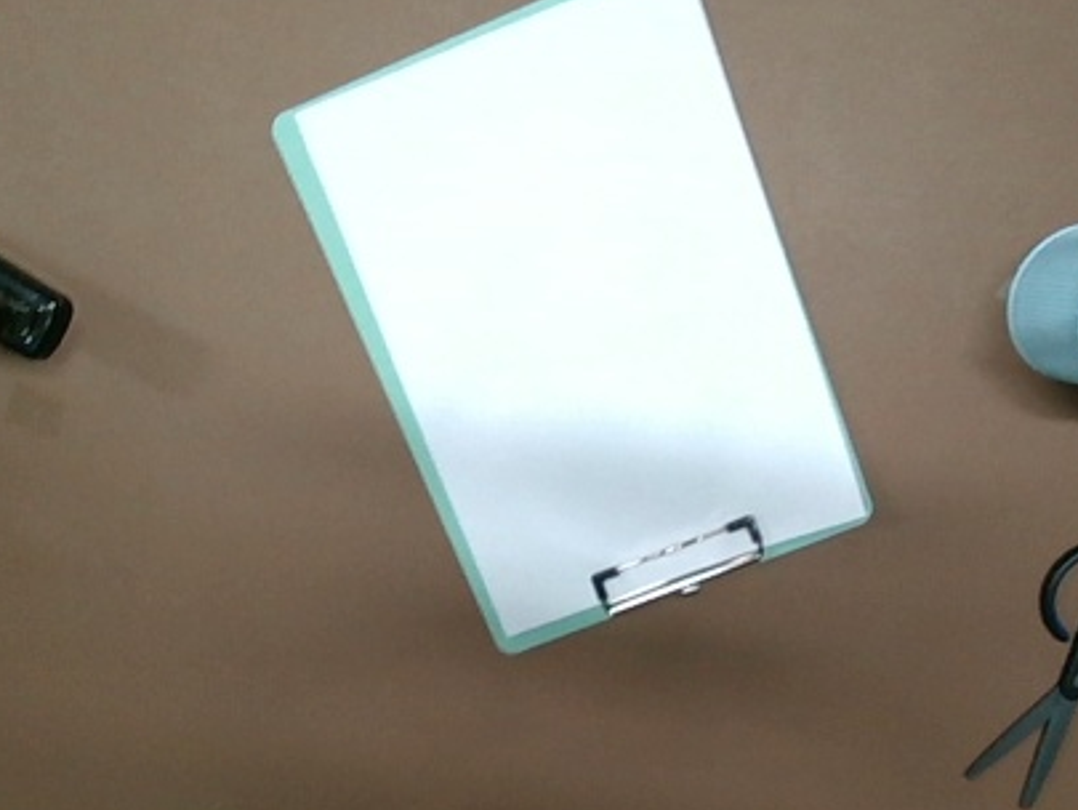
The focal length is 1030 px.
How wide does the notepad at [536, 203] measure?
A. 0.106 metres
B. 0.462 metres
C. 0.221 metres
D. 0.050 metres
C
